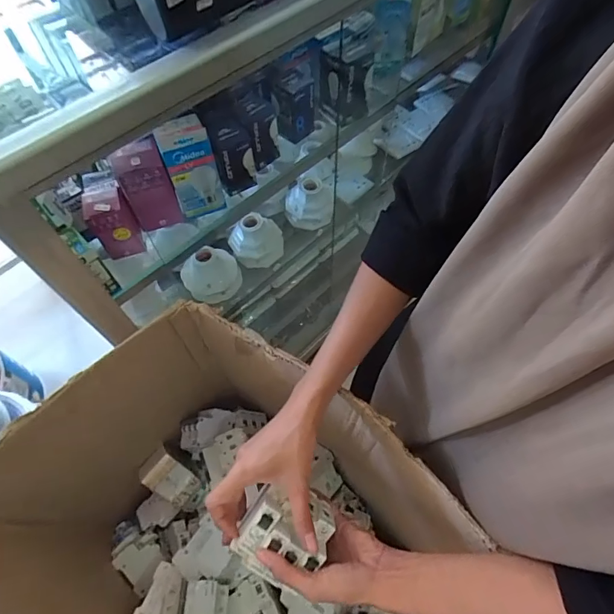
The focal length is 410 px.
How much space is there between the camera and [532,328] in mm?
229

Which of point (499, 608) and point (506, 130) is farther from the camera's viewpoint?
point (499, 608)

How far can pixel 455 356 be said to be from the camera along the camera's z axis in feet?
1.03

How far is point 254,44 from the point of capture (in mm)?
442

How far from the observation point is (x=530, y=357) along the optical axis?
23.6cm

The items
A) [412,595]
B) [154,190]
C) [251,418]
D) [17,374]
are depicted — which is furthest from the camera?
[17,374]

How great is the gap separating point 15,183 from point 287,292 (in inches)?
29.50

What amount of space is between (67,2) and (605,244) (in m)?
0.80

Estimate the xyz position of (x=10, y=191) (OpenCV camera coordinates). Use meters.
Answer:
(-0.254, -0.099, 0.354)

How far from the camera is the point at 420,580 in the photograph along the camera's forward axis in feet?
1.12

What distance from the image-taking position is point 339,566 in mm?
365

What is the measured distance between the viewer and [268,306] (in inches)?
41.46

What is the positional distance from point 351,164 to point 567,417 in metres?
0.83

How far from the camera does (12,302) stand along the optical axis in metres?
1.79

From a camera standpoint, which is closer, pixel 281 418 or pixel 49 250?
pixel 281 418

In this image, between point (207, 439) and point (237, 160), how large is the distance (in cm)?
42.8

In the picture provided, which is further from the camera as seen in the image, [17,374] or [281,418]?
[17,374]

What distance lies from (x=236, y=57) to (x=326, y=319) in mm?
915

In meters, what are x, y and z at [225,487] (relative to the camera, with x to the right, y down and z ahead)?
(-0.073, 0.160, 0.367)

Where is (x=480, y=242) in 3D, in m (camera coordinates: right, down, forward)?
(0.110, -0.041, 0.263)

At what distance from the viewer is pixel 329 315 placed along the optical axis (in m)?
1.29

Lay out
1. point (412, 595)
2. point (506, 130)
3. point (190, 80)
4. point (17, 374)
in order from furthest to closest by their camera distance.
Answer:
point (17, 374), point (190, 80), point (412, 595), point (506, 130)

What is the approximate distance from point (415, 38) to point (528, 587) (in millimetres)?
900
